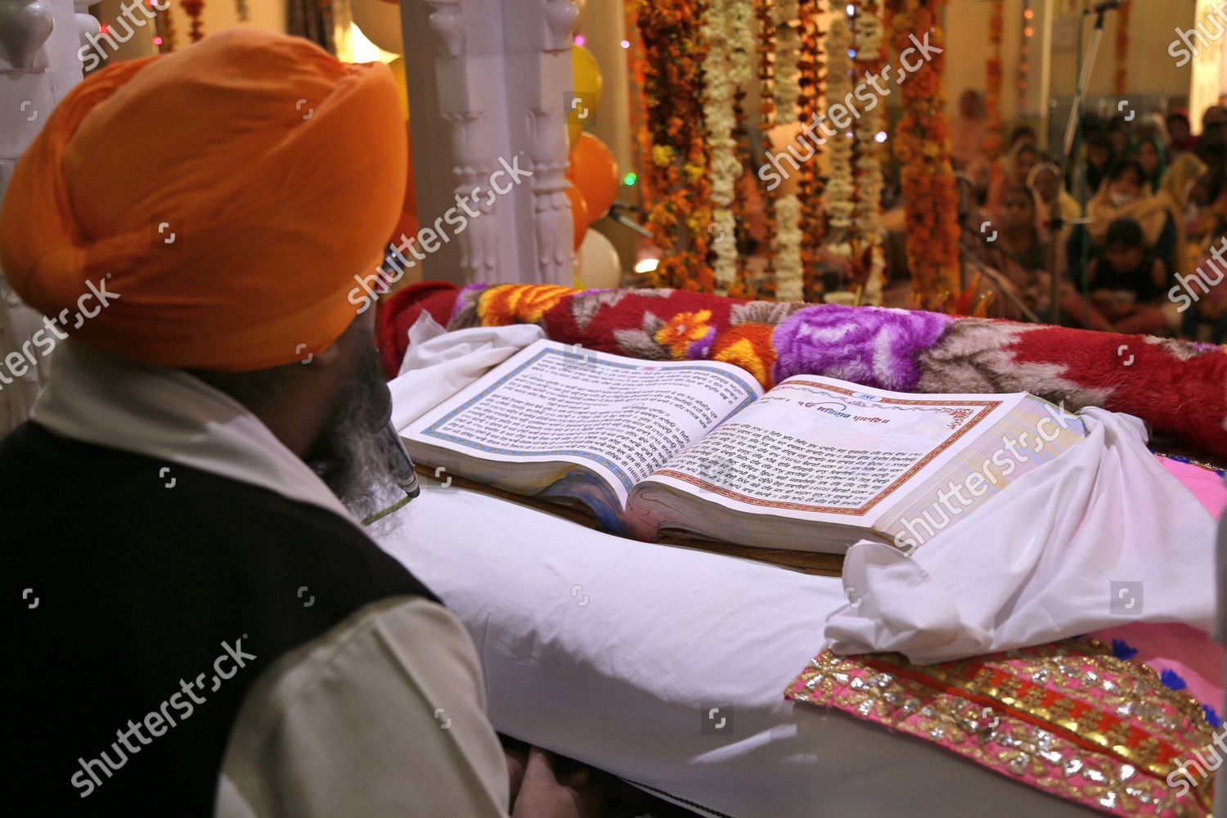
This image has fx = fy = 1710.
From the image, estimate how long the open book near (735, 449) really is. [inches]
31.0 inches

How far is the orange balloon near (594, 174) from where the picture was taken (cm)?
372.9 centimeters

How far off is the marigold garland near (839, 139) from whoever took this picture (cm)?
339.9 centimeters

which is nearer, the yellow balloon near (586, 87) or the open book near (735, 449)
the open book

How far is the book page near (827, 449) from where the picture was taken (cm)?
199.9 centimeters

